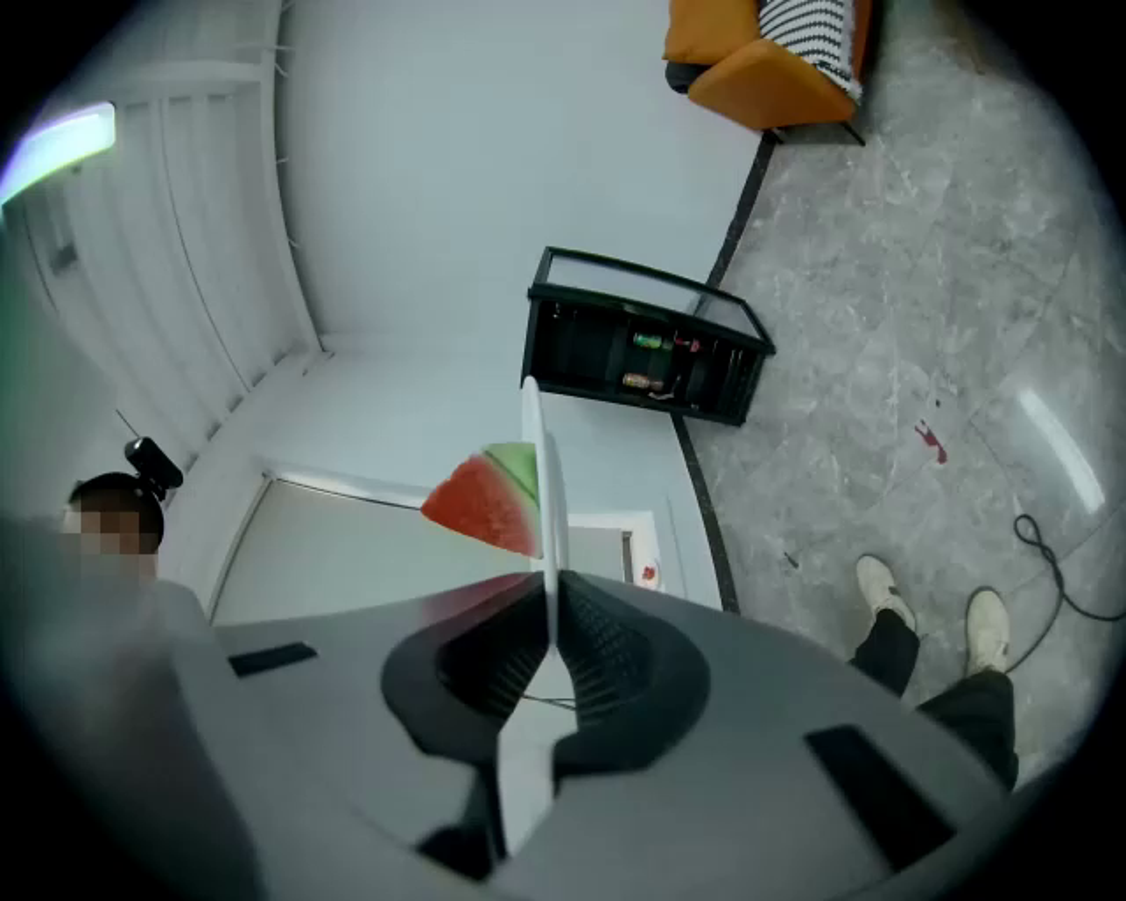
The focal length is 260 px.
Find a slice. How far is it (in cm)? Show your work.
Pixel: (484, 500)
Edge pixels: (482, 449), (482, 541)
Apparent size = 541 − 449 = 92 px
Physical size ≈ 4.0 cm
Distance = focal length × physical size / apparent size = 260 × 4.0 / 92 = 11.3 cm
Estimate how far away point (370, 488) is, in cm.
113.3
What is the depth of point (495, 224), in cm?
113.1
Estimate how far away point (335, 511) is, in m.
1.087
